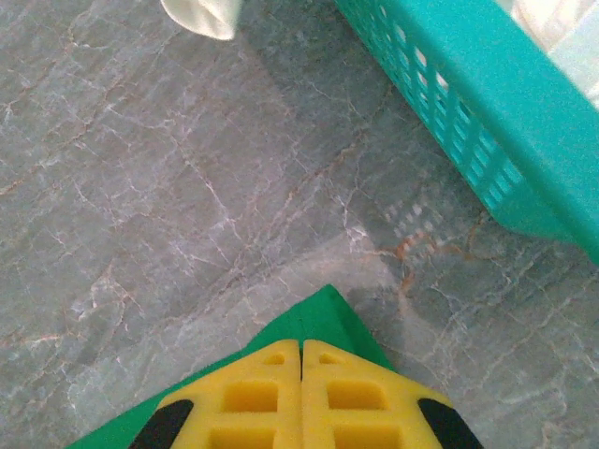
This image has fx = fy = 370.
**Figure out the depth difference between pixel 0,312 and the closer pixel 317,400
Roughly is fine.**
11 cm

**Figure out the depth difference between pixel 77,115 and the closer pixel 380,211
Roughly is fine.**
4 cm

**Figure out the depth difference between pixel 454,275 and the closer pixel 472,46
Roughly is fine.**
9 cm

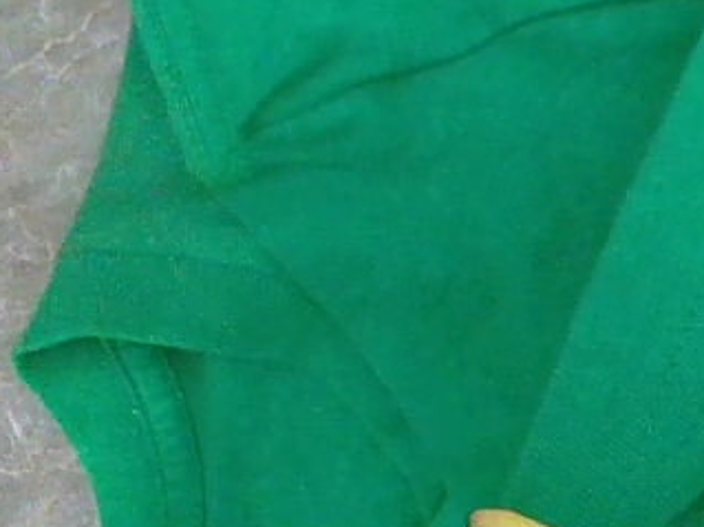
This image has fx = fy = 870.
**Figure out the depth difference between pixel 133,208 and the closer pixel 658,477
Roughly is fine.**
6 cm

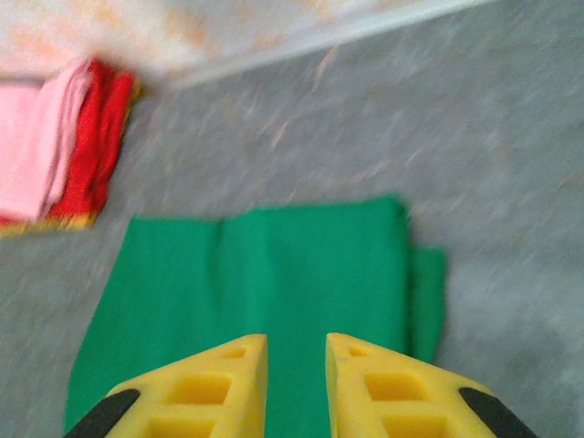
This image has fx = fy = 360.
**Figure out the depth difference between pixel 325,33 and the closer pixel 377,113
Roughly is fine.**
6 cm

